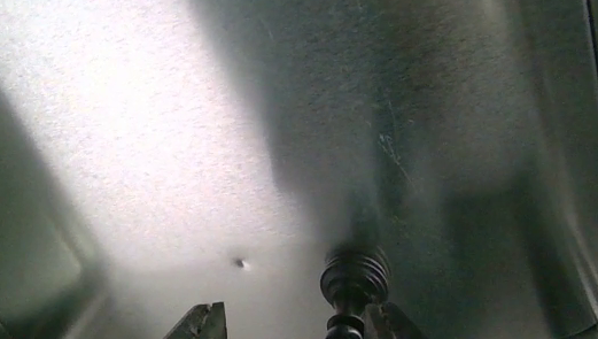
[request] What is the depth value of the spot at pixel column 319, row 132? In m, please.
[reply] 0.104 m from the camera.
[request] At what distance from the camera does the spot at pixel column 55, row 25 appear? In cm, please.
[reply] 10.2 cm, roughly.
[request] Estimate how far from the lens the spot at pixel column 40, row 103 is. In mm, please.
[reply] 113 mm from the camera.
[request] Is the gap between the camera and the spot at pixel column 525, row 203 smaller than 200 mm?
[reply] Yes.
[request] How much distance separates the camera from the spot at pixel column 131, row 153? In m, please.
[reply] It's about 0.115 m away.
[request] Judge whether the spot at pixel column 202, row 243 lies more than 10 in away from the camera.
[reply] No.
